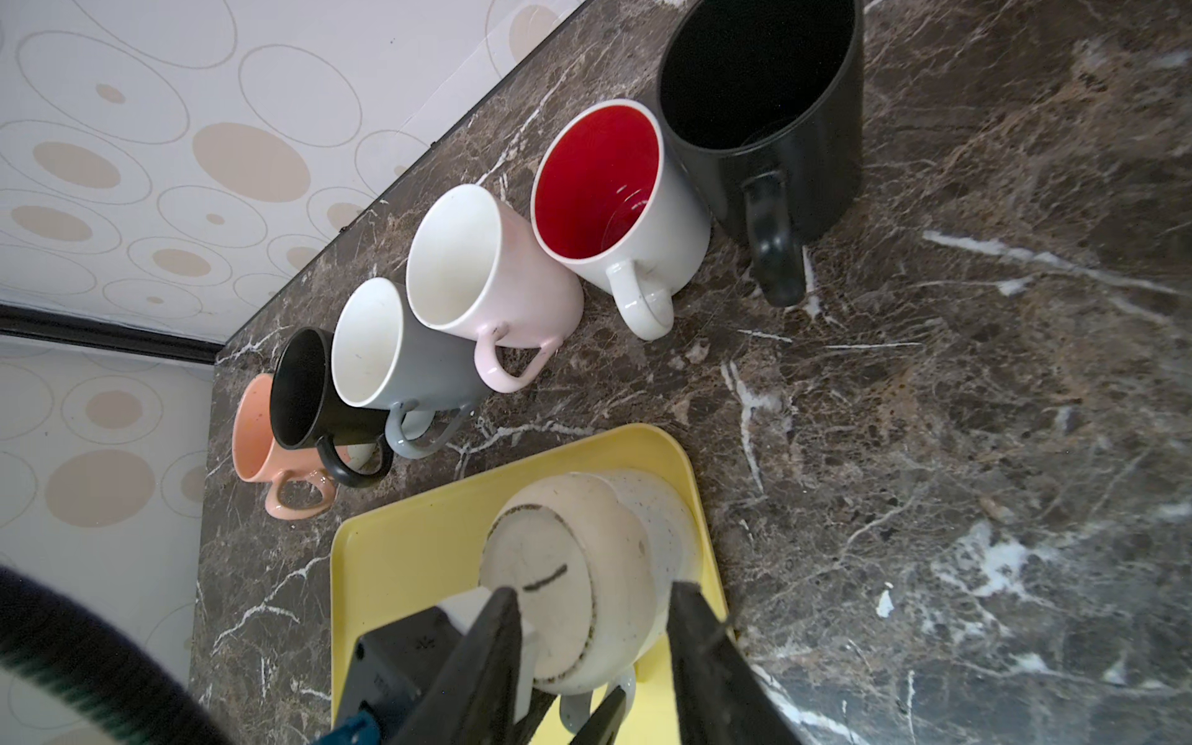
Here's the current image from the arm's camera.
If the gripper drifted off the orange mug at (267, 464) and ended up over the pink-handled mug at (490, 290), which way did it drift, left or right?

right

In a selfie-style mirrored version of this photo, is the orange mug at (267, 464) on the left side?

no

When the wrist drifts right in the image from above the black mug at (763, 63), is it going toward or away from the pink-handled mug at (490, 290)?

away from

